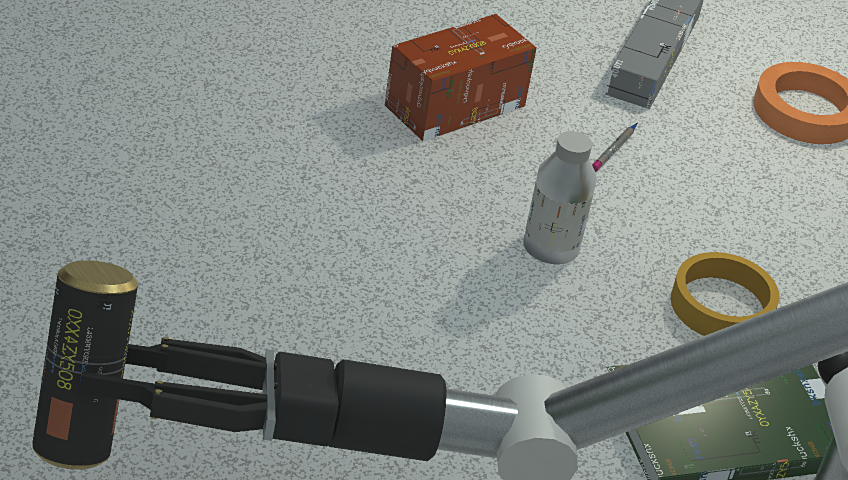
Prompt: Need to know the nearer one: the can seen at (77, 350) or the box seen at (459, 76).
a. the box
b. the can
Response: b.

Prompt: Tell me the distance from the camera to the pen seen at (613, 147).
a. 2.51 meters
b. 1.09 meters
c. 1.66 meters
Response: c.

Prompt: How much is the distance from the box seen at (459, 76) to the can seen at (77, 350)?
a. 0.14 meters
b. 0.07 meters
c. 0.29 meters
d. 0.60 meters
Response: d.

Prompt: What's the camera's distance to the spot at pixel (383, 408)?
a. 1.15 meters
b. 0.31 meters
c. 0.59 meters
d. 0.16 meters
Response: a.

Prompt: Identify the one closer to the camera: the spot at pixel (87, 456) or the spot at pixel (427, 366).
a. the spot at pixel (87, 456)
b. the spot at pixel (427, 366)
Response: a.

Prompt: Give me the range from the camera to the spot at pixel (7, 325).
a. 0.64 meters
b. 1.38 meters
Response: b.

